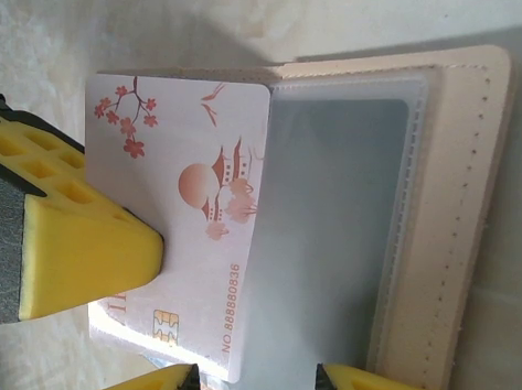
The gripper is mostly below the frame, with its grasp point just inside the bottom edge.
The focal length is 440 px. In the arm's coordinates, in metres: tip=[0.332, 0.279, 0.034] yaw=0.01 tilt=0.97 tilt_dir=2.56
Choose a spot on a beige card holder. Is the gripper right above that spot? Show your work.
Beige card holder: at (470, 79)
Spot straight below the gripper: (321, 366)
Gap right in the image: about 0.038 m
Gap up in the image: about 0.062 m
Image right, in the arm's axes = (cos(yaw), sin(yaw)) = (cos(0.01), sin(0.01)) = (1.000, 0.010)
Image up, in the arm's axes = (-sin(yaw), cos(yaw)) = (-0.010, 1.000)
Move = gap right * image right + gap up * image up = 0.038 * (1.000, 0.010) + 0.062 * (-0.010, 1.000) = (0.037, 0.062) m
Goal = tip + move = (0.332, 0.279) + (0.037, 0.062) = (0.369, 0.341) m
Length of the move = sqrt(0.037^2 + 0.062^2) = 0.072 m
Lined up (within 0.02 m)? 0.072 >= 0.02, so no
